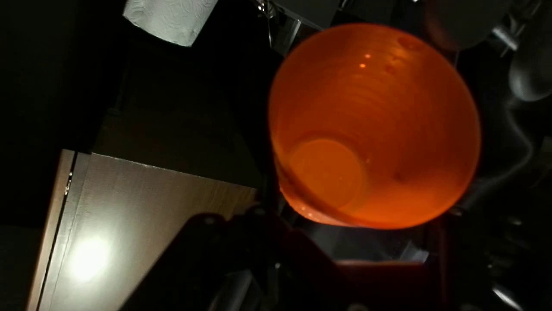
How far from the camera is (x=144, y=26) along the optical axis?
1.748 feet

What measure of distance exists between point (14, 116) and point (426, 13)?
5.584ft

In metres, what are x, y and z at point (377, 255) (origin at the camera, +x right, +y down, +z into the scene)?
(0.114, 0.113, 0.361)

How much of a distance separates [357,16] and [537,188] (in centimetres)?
28.2

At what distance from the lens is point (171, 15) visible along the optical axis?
0.528 metres

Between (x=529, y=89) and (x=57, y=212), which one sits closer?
(x=529, y=89)

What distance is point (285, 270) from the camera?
90mm

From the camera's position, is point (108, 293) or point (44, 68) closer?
point (108, 293)

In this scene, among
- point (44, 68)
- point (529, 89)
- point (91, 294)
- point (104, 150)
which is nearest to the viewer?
point (529, 89)

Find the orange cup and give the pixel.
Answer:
[375, 125]

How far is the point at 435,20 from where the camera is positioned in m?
0.111

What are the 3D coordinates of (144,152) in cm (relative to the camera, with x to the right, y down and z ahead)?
(-26.6, -0.9, 62.8)

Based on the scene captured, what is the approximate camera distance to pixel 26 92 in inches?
51.53

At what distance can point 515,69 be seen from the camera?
14.1 cm

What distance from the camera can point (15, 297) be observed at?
134.1 centimetres

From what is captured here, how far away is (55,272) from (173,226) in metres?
0.247

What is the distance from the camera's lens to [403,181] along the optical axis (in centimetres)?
15.5

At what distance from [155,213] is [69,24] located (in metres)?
1.028
